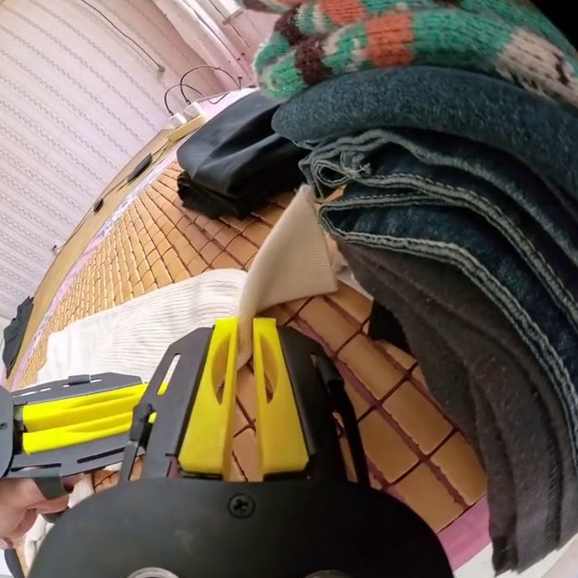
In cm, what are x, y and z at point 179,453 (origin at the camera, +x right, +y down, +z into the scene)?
(-2.9, 4.6, 5.2)

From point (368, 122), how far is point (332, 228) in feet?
0.234

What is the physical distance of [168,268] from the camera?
1.061ft

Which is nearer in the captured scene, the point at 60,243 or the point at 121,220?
the point at 121,220

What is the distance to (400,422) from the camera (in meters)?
0.128

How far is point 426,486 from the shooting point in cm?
10.0

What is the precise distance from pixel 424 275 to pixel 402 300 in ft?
0.089

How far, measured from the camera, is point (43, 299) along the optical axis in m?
0.865

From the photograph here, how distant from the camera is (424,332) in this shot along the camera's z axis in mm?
101

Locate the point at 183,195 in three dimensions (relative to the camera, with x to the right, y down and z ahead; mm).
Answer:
(-176, -167, 375)

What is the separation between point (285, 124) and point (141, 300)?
298mm

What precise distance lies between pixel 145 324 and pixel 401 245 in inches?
11.52

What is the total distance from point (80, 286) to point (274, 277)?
2.344 ft

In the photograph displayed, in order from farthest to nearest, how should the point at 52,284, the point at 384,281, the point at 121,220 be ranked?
the point at 52,284
the point at 121,220
the point at 384,281

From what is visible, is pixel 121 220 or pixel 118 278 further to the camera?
pixel 121 220

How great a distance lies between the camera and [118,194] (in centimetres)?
87.5

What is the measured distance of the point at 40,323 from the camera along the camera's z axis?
2.279 ft

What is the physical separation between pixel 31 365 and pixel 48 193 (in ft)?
4.474

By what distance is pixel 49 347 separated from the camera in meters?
0.369

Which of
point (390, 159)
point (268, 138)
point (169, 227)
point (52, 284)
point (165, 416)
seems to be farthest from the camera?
point (52, 284)

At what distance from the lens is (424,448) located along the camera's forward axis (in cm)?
11.3

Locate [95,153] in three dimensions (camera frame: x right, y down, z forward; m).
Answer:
(-1.290, -1.021, 1.188)
